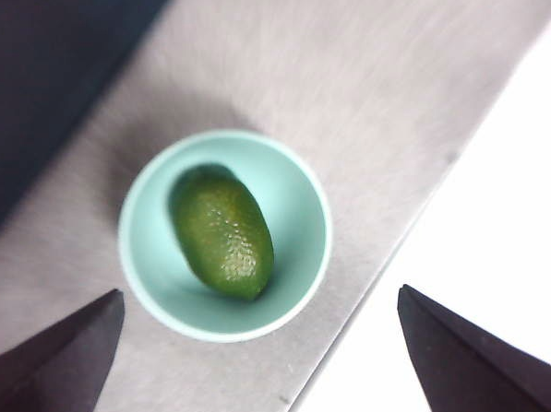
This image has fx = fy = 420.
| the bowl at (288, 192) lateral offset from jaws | 0.016 metres right |
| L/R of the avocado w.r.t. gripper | left |
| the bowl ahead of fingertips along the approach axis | 0.146 metres |
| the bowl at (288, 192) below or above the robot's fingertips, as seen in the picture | above |
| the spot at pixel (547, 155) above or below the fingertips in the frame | above |
